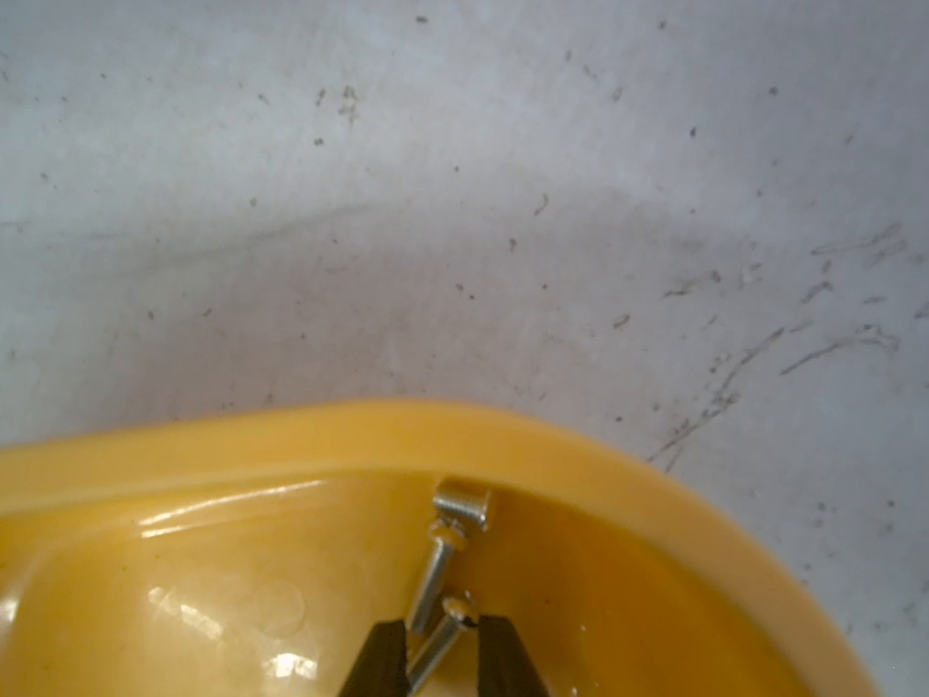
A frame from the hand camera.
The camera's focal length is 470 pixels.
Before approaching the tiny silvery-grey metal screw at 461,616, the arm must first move 0.5 cm right and 0.0 cm up.
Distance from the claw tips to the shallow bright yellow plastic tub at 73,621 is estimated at 8.5 cm.
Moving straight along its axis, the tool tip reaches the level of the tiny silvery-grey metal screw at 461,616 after 0.7 cm.
